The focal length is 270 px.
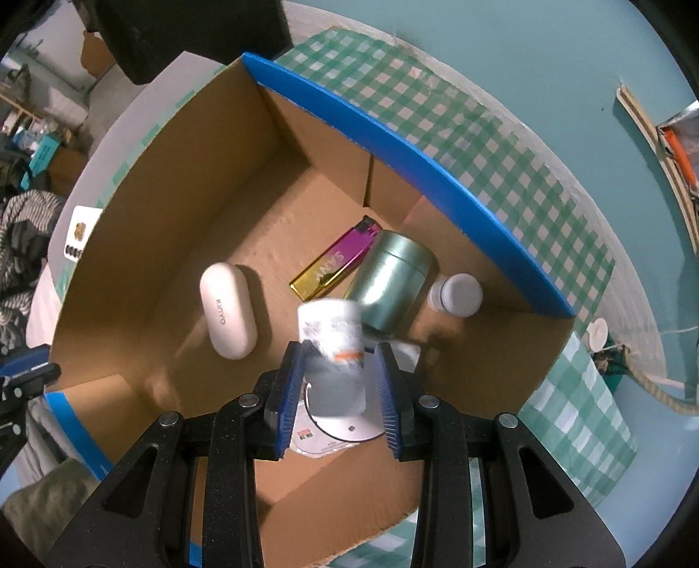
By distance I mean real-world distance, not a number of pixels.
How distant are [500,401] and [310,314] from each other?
0.10 meters

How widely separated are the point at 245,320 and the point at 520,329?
17.9cm

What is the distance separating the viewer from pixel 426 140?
544 millimetres

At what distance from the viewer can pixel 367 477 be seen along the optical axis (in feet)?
0.46

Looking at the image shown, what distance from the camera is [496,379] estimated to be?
0.11 meters

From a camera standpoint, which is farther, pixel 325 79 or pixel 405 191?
pixel 325 79

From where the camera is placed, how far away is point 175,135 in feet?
0.38

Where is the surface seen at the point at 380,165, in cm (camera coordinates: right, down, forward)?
(2.2, -6.1, 12.9)

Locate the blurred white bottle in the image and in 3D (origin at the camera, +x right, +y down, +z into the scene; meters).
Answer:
(333, 349), at (-0.002, 0.032, 0.127)

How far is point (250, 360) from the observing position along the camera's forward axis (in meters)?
0.21

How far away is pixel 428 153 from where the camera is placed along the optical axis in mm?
536

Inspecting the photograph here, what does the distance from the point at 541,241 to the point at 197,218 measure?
698 mm

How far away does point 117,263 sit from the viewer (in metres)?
0.14

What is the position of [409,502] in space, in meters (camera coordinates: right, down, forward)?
(0.034, 0.104, 0.093)

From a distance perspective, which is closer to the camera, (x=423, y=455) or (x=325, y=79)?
(x=423, y=455)

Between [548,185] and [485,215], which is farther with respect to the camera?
[548,185]

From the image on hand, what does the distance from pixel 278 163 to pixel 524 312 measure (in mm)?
217

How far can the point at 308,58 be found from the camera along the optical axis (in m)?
0.58
